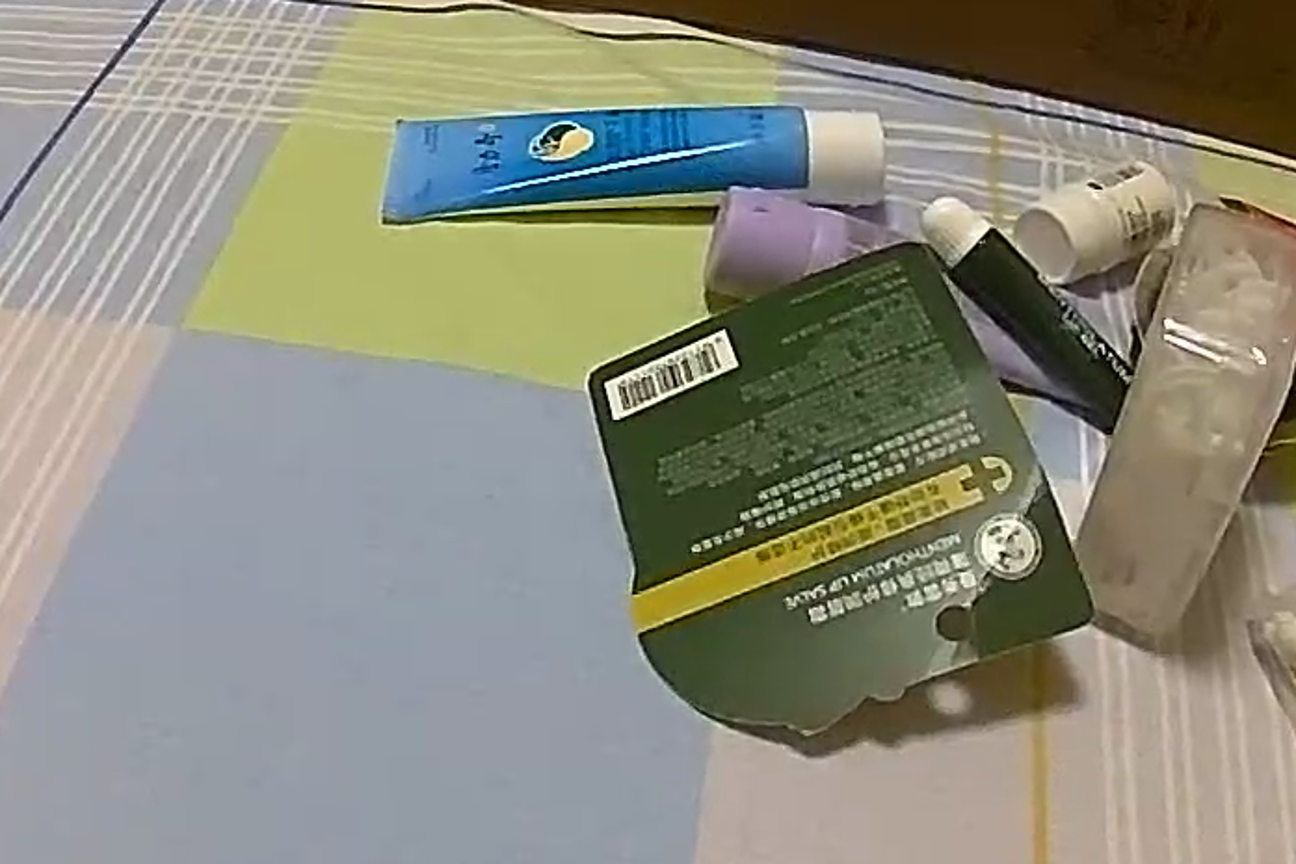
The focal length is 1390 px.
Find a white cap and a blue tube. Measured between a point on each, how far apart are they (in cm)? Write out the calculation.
White cap: at (845, 140), depth ≈ 36.3 cm
Blue tube: at (515, 157), depth ≈ 37.2 cm
Difference across the image ≈ 9.1 cm
Depth difference = 37.2 − 36.3 = 0.9 cm
Total distance = √(difference across the image² + depth difference²) = √(9.1² + 0.9²) = 9.1 cm
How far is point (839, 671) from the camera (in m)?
0.273
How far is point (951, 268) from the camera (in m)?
0.336
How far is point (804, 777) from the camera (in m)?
0.273
